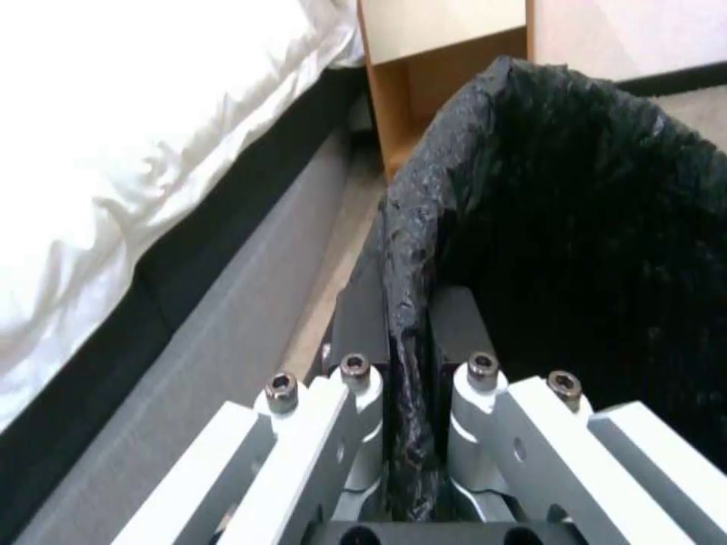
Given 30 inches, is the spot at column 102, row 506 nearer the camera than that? Yes.
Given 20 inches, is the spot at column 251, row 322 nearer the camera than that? No.
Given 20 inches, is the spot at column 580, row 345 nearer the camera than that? Yes.
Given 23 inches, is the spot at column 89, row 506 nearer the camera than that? Yes.
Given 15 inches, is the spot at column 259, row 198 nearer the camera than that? No.
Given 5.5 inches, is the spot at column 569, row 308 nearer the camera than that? No.
